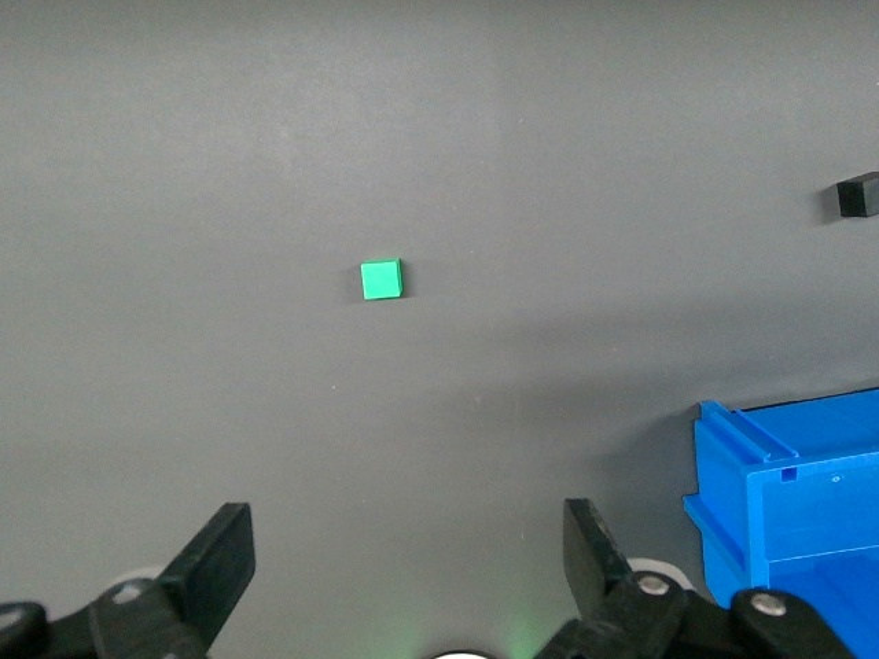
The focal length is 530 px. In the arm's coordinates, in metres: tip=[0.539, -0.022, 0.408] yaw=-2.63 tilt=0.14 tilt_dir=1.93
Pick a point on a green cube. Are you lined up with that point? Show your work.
Green cube: pixel (382, 282)
Going straight down, the gripper lands at: (441, 308)
Error right in the picture ≈ -0.057 m
Error up in the picture ≈ 0.033 m
Picture right, in the arm's axes = (cos(yaw), sin(yaw)) = (cos(-2.63), sin(-2.63)) = (-0.872, -0.490)
Picture up, in the arm's axes = (-sin(yaw), cos(yaw)) = (0.490, -0.872)
Move = error right · picture right + error up · picture up = -0.057 · (-0.872, -0.490) + 0.033 · (0.490, -0.872) = (0.066, -0.001) m
Goal = tip + move = (0.539, -0.022) + (0.066, -0.001) = (0.605, -0.023) m
Length of the move = √(0.066² + (-0.001)²) = 0.066 m
Lined up (within 0.02 m)? 0.066 ≥ 0.02, so no
